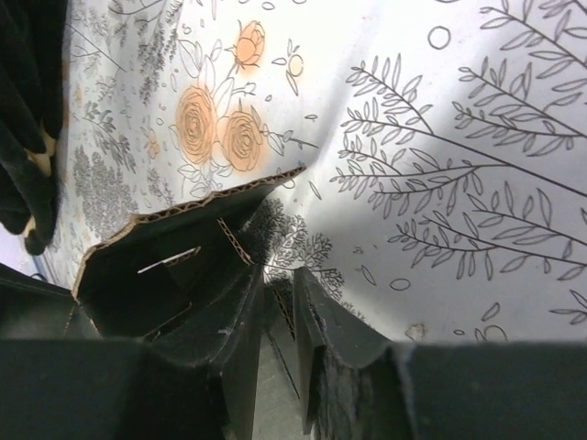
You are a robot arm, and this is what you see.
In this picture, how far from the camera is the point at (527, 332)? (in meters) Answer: 0.102 m
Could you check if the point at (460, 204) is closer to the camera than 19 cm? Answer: yes
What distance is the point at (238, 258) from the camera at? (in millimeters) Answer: 173 mm
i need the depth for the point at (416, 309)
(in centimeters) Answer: 12.4 cm
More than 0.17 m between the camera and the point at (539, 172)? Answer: no
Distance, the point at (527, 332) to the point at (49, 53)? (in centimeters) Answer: 40.1 cm
